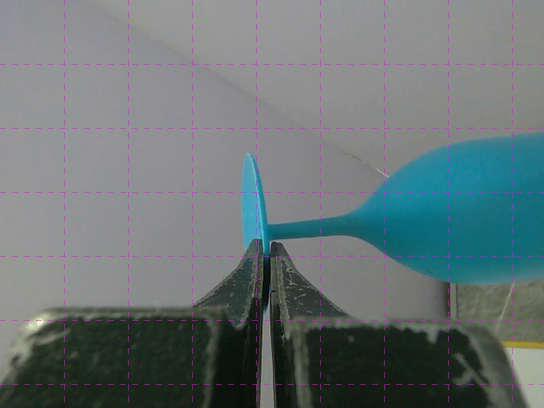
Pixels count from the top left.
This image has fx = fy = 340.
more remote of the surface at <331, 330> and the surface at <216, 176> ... surface at <216, 176>
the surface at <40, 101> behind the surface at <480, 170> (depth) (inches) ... 8.1
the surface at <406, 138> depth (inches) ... 20.2
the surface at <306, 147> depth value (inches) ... 20.3
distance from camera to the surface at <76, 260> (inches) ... 12.7
